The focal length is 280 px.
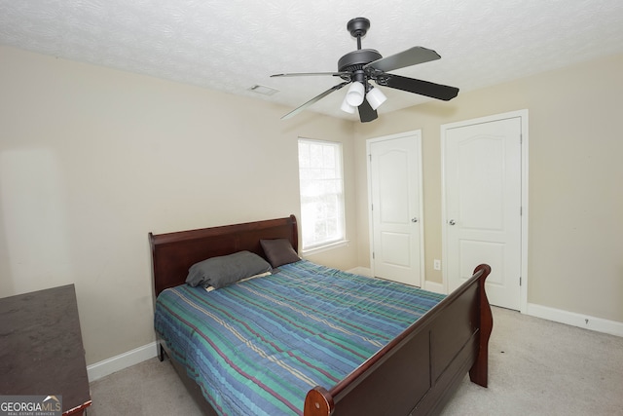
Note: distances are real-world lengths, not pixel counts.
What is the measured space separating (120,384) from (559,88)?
4.64 m

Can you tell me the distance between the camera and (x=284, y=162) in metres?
3.55

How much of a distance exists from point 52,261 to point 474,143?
13.6 ft

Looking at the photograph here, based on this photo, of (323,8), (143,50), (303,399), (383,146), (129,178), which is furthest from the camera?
(383,146)

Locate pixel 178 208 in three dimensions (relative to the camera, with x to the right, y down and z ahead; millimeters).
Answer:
(-1262, 0, 2699)

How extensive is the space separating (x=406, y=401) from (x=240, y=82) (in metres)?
2.75

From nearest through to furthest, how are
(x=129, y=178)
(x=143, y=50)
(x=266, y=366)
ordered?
(x=266, y=366) → (x=143, y=50) → (x=129, y=178)

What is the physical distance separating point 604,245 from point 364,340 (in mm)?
2650

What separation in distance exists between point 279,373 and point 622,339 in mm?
3151

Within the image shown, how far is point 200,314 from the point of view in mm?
1965

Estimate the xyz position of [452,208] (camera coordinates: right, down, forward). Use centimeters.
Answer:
(174, 1, 352)

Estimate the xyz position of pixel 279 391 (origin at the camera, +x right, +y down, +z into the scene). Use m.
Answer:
(-0.13, 0.76, 1.18)

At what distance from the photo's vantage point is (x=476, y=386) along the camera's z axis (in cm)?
203

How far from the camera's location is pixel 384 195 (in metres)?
4.16

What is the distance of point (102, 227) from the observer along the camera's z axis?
230 centimetres

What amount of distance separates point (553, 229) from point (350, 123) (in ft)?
9.30

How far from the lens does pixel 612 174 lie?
2541mm

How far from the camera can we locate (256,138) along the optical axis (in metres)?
3.27

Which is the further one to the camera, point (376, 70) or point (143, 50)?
point (143, 50)

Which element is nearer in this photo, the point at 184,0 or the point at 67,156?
the point at 184,0

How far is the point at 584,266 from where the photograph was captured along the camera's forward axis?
271 cm

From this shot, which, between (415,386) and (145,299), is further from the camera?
(145,299)

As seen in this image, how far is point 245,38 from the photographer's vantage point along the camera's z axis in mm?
1948
